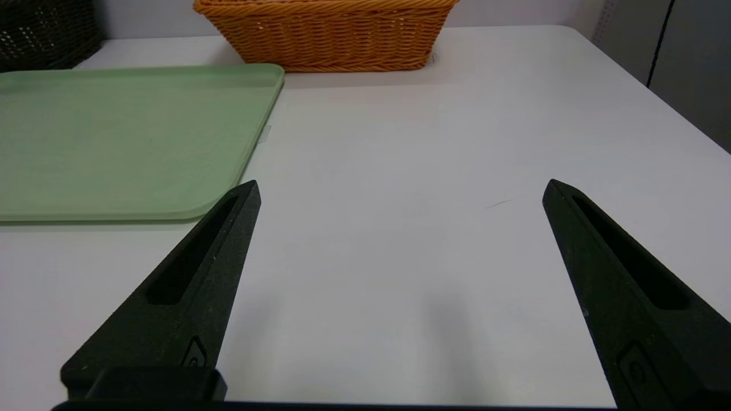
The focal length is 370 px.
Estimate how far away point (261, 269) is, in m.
0.232
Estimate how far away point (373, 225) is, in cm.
25.7
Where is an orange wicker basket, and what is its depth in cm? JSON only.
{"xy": [303, 35], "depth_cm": 41.6}
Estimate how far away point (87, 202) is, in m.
0.285
